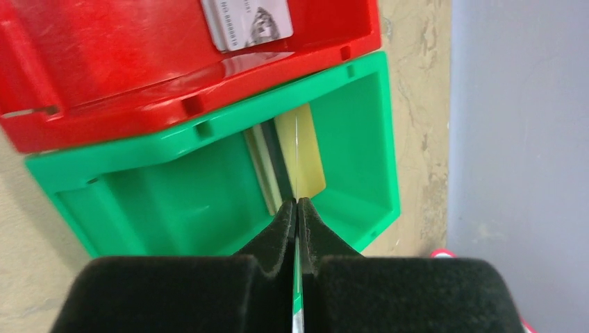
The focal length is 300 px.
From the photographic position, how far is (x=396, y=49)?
318mm

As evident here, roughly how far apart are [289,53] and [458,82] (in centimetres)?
35.4

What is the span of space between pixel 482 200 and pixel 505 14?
10.35 inches

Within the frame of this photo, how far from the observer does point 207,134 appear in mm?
116

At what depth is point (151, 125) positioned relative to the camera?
0.103m

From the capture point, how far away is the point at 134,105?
106 mm

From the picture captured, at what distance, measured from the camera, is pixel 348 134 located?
21.8cm

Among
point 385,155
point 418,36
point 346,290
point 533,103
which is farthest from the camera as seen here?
point 533,103

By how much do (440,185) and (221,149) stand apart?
35.9 cm

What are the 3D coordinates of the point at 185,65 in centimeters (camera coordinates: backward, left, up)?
(-17.8, 6.8, 6.3)

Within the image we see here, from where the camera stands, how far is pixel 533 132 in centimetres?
38.9

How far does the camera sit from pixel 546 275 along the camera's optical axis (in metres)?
0.437

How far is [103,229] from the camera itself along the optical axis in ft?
0.427

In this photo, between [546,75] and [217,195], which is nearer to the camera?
[217,195]

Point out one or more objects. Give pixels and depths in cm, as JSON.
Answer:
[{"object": "grey card", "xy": [246, 21], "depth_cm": 18.9}, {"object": "yellowish credit card", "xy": [305, 159], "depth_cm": 24.6}, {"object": "green bin", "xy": [208, 187], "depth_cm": 20.4}, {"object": "red bin", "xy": [104, 62], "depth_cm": 15.2}, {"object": "grey wall", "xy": [517, 125], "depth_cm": 39.9}]

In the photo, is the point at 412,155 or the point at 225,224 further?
the point at 412,155

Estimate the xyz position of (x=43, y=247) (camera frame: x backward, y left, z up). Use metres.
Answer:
(-0.152, 0.131, -0.039)

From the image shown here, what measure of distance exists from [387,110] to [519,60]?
0.304 metres
